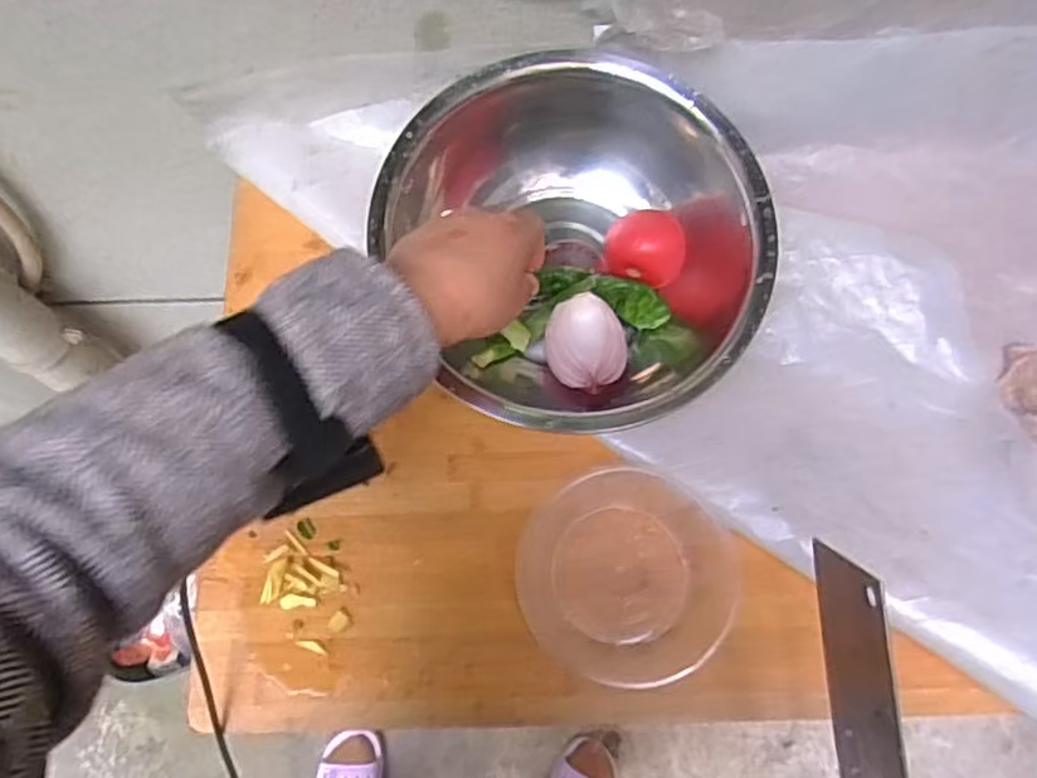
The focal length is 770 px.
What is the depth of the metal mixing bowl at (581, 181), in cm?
57.0
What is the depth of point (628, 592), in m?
0.507
